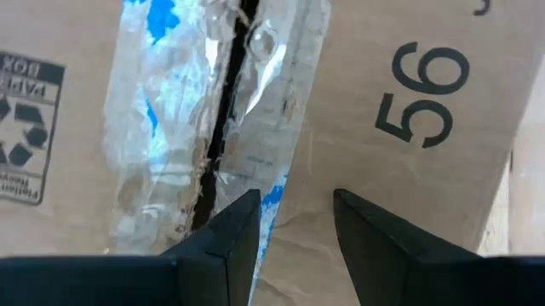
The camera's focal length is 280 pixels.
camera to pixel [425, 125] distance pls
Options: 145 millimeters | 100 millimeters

100 millimeters

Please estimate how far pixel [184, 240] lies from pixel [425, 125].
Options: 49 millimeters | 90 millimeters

90 millimeters

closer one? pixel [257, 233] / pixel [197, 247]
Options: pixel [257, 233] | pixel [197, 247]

pixel [197, 247]

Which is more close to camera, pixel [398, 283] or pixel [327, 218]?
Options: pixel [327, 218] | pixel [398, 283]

pixel [398, 283]

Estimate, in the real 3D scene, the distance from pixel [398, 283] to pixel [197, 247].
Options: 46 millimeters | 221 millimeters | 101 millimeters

46 millimeters

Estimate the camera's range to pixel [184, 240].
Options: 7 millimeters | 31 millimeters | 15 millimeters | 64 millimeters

64 millimeters

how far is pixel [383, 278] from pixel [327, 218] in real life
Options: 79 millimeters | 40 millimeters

40 millimeters

